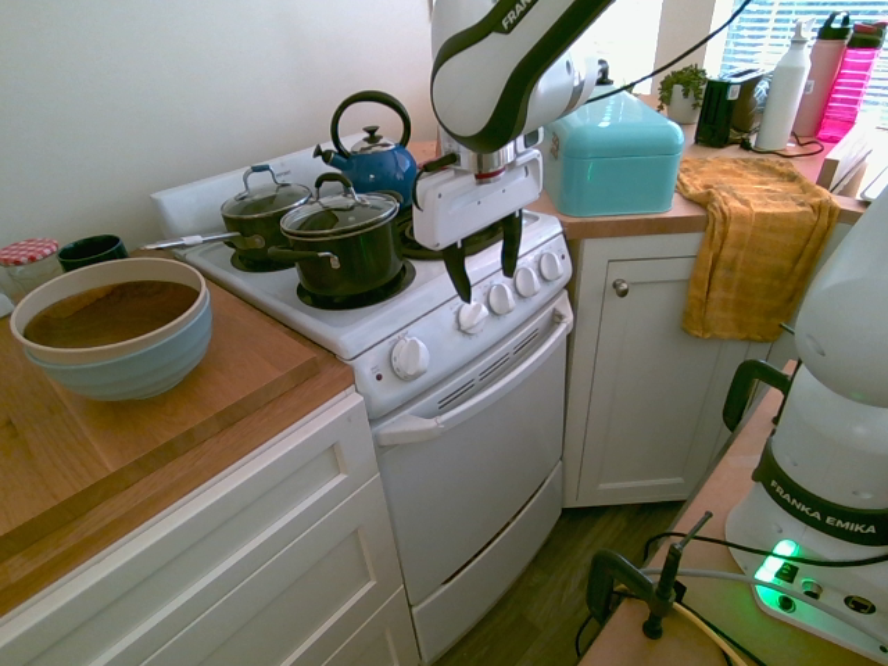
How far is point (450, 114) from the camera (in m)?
0.484
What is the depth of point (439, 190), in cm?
61.0
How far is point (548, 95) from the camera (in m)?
0.494
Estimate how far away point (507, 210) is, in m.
0.698
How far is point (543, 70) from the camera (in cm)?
43.9
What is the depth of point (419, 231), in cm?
63.9
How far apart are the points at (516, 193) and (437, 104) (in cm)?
23.2
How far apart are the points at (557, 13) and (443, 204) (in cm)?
25.1
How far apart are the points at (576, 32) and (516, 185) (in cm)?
28.7
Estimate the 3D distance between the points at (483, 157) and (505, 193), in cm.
8.2
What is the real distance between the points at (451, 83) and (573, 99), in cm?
13.4
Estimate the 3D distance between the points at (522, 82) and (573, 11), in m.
0.063
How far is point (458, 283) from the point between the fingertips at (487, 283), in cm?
5.7
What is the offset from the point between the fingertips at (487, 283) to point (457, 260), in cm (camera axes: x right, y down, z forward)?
-4.4, -2.3, -7.3
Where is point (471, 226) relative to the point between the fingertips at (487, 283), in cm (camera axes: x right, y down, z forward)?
-2.7, -6.1, -8.9
